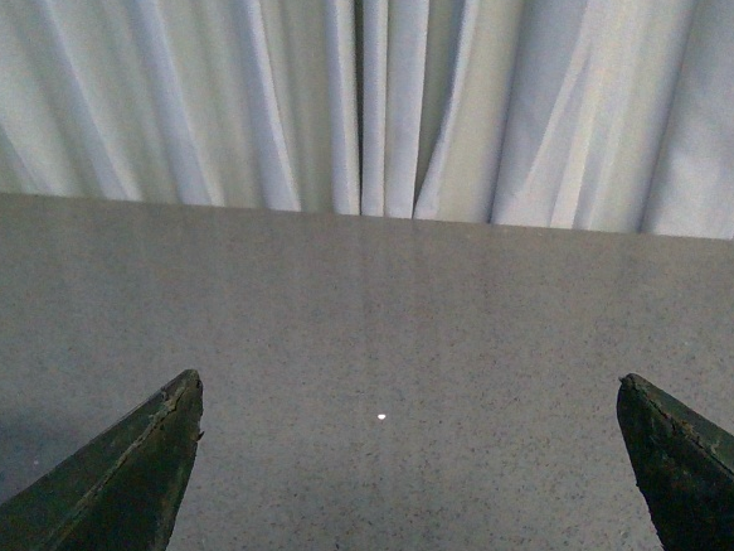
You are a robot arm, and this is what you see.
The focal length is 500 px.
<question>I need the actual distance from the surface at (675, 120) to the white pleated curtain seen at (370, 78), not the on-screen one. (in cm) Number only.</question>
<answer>33.9</answer>
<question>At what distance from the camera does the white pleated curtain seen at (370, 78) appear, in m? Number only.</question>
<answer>0.575</answer>
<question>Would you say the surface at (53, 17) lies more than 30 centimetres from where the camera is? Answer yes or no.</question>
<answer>Yes.</answer>
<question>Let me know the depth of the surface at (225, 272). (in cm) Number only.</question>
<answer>57.8</answer>
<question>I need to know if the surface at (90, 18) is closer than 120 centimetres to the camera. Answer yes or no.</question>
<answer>Yes.</answer>
